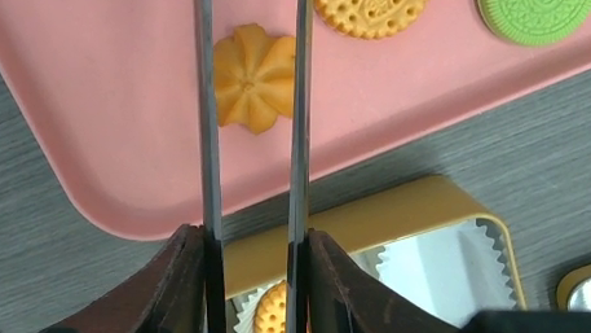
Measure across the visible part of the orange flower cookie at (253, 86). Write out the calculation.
Physical span: about 4.2 cm
Edge pixels: (252, 131), (255, 23)
Span in pixels = sqrt((255 - 252)^2 + (131 - 23)^2) = 108 px
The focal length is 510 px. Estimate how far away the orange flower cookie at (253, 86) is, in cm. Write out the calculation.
Distance from the camera = focal length * physical span / span in pixels = 510 * 4.2 / 108 = 19.8 cm
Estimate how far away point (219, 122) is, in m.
0.208
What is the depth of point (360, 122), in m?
0.214
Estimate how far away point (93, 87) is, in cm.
21.0
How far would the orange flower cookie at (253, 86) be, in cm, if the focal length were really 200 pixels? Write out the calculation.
Distance from the camera = focal length * physical span / span in pixels = 200 * 4.2 / 108 = 7.8 cm
